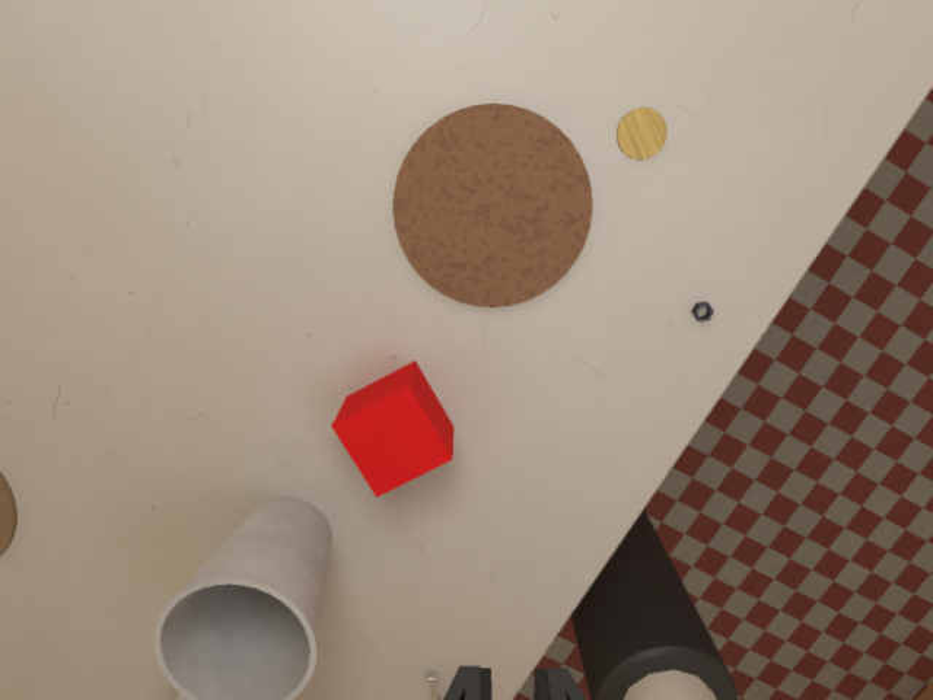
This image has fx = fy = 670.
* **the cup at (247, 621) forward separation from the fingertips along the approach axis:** 199 mm
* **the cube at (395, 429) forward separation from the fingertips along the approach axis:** 202 mm
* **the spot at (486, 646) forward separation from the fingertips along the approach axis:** 246 mm
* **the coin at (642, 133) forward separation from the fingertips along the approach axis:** 249 mm
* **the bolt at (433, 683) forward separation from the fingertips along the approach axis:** 238 mm
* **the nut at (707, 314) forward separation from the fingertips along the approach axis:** 248 mm
